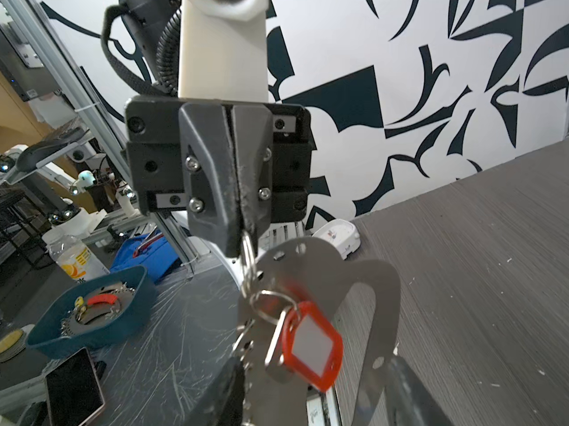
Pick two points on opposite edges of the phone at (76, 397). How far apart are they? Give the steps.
Physical size ~ 10.3 cm
Edge pixels: (46, 402), (102, 394)
Size in pixels = sqrt((102 - 46)**2 + (402 - 394)**2) = 57 px
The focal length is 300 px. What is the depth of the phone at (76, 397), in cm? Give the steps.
Distance from the camera = focal length * physical size / size in pixels = 300 * 10.3 / 57 = 54.2 cm
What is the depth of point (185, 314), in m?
0.630
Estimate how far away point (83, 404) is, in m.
0.505
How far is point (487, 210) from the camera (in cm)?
60.9
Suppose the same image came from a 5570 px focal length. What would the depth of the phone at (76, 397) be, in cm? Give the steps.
Distance from the camera = focal length * physical size / size in pixels = 5570 * 10.3 / 57 = 1006.5 cm
